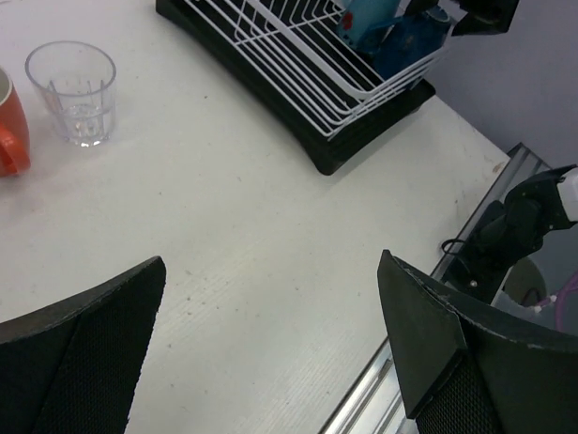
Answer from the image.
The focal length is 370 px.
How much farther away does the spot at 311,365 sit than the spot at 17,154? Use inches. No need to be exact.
3 inches
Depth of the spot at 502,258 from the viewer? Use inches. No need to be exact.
20 inches
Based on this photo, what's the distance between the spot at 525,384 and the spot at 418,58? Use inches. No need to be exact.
23 inches
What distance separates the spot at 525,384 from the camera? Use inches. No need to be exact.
3 inches
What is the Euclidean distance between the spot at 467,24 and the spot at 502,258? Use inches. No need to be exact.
13 inches
